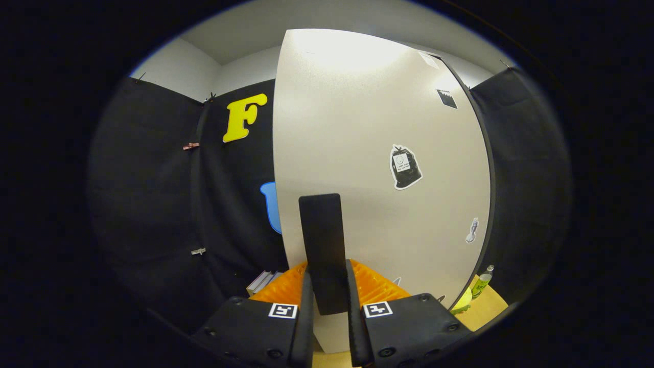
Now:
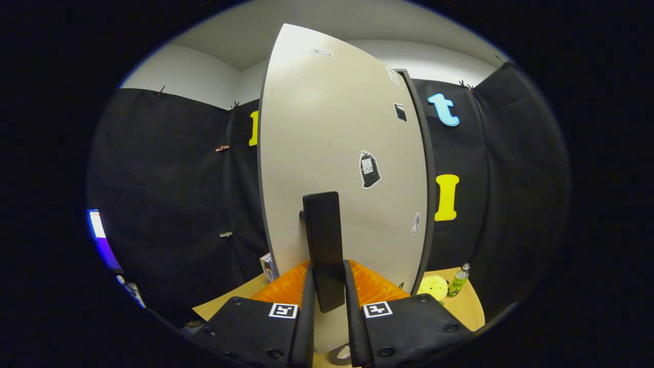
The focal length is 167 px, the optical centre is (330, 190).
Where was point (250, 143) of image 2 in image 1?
[224, 139]
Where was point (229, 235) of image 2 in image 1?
[202, 252]
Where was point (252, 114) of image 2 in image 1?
[229, 106]
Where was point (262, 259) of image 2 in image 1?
[250, 287]
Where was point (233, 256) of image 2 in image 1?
[210, 275]
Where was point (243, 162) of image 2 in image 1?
[217, 163]
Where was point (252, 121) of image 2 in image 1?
[229, 113]
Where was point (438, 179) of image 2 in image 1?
hidden
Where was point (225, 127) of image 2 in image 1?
[196, 121]
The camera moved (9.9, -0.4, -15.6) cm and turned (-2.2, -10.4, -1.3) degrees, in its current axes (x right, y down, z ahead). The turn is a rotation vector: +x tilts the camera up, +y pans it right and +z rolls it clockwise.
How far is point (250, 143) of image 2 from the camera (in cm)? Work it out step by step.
Match in image 1: (224, 139)
Lens distortion: too large to triangulate
Estimated depth: about 100.5 cm
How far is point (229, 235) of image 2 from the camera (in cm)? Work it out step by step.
Match in image 1: (202, 252)
Lens distortion: too large to triangulate
Estimated depth: about 99.0 cm
